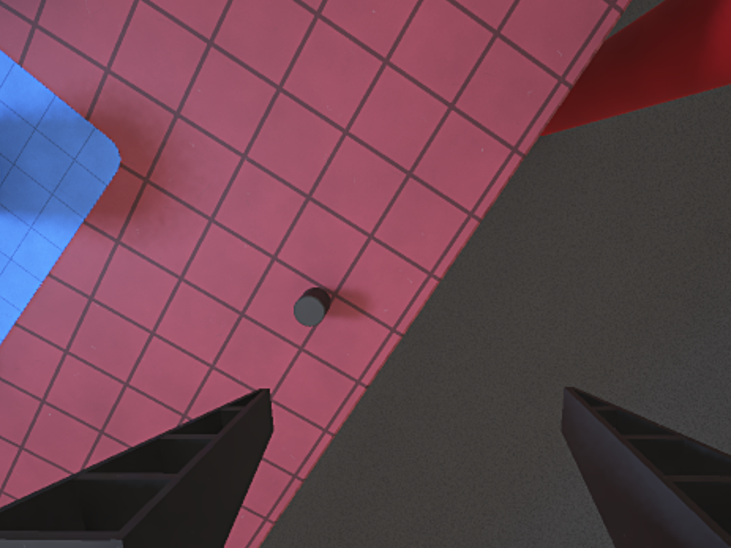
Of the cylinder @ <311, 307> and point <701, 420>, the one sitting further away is point <701, 420>.
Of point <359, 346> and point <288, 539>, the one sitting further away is point <288, 539>.
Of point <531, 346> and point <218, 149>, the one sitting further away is point <531, 346>.
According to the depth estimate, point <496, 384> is 97.6 cm from the camera.
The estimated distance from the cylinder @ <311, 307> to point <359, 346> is 5.0 cm.
